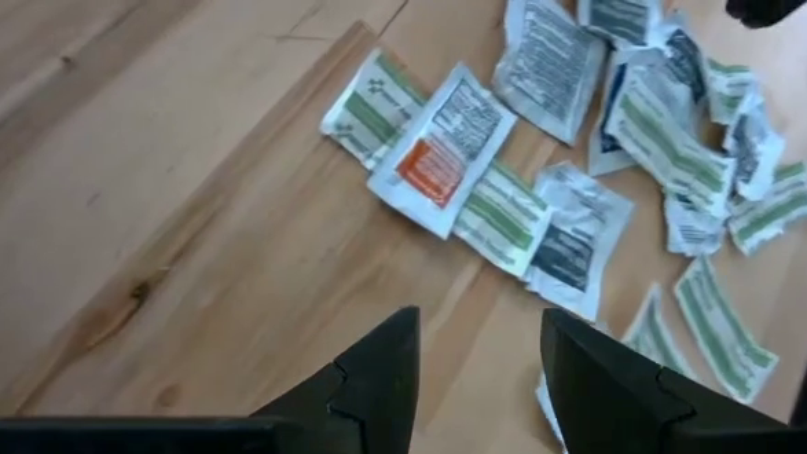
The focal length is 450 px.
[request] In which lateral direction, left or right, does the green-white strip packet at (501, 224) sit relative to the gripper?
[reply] The answer is right.
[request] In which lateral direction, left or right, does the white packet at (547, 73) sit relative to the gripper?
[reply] The answer is right.
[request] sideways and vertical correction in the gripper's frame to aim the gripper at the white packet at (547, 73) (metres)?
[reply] The in-plane displacement from the gripper axis to the white packet at (547, 73) amounts to 0.034 m to the right and 0.062 m up.
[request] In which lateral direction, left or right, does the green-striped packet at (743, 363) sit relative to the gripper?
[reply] The answer is right.
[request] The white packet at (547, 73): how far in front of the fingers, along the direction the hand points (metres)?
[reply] It's 0.098 m.
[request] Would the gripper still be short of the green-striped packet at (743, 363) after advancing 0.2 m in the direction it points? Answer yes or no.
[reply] No.
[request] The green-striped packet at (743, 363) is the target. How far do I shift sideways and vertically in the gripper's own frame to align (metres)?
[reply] Shift 0.153 m to the right and 0.082 m down.
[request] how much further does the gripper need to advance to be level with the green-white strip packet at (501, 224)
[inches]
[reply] 2.5 in along the approach axis.
